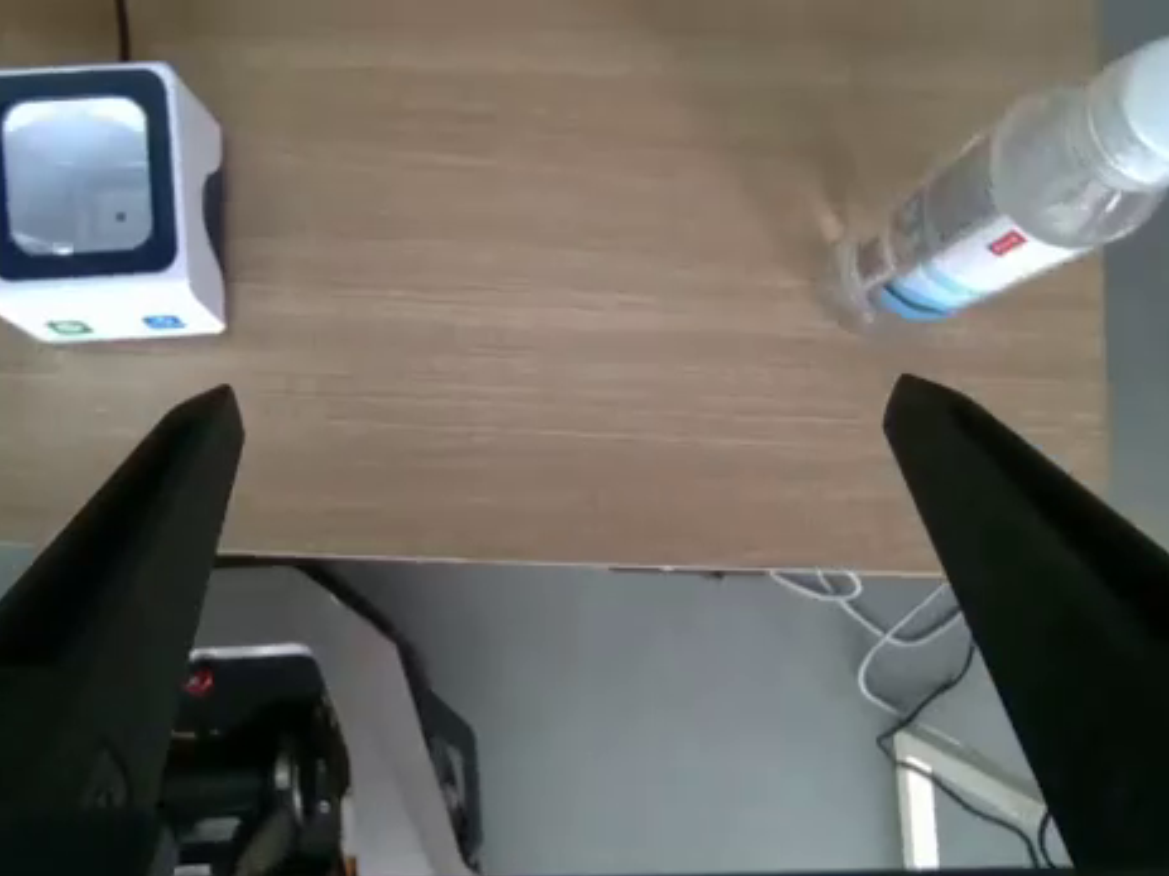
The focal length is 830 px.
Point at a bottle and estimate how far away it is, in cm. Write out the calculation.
Pixel: (1038, 185)
Edge pixels: (1007, 112), (1074, 259)
Apparent span = √((1074 − 1007)² + (259 − 112)²) = 162 px
Actual span ≈ 5.4 cm
Distance from the camera = focal length × actual span / apparent span = 830 × 5.4 / 162 = 27.7 cm
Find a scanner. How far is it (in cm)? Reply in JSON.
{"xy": [92, 205], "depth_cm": 36.1}
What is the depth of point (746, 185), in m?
0.426
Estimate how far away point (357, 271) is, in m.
0.420
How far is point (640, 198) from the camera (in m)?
0.425
